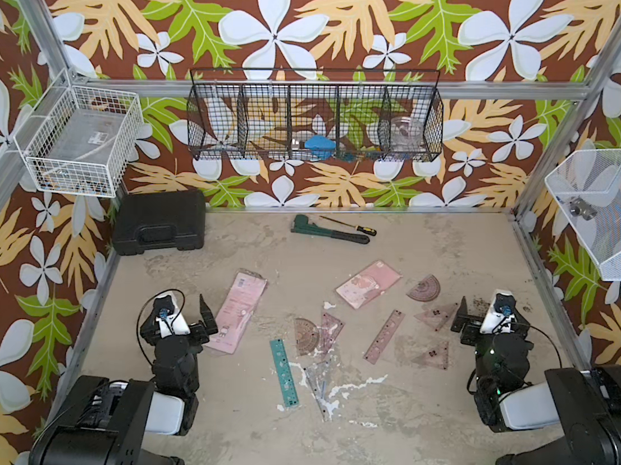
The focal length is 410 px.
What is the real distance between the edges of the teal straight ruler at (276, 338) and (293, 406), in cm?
15.9
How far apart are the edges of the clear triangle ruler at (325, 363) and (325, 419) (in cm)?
11.6
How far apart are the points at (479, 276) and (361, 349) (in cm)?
39.1
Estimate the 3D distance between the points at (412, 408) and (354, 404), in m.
0.12
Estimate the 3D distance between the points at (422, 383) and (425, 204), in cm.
57.8
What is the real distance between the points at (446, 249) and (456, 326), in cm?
34.1
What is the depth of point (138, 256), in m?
1.12
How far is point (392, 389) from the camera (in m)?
0.90
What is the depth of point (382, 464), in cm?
80.5
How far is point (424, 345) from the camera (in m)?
0.96
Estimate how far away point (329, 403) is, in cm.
87.8
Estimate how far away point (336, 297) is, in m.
1.04
